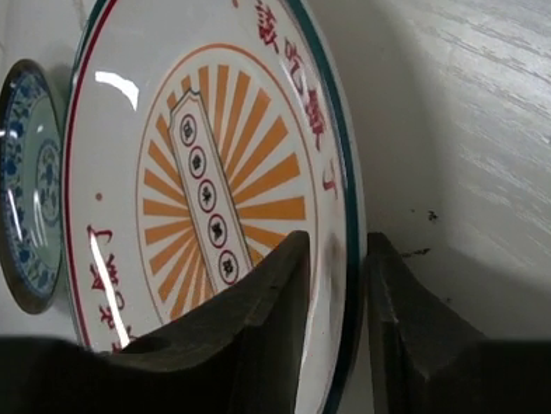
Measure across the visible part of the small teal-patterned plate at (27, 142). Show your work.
Real size ≈ 15.1 cm
Opposite edges: (27, 61), (27, 312)
Size in the image = 312 − 61 = 251 px
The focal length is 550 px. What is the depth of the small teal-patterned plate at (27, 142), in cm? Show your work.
Distance from the camera = focal length × real size ÷ size in the image = 550 × 15.1 ÷ 251 = 33.1 cm
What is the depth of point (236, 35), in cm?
18.0
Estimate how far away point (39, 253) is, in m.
0.353
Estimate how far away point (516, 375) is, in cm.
3.6
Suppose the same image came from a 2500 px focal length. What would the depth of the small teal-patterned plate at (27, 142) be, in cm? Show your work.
Distance from the camera = focal length × real size ÷ size in the image = 2500 × 15.1 ÷ 251 = 150.4 cm
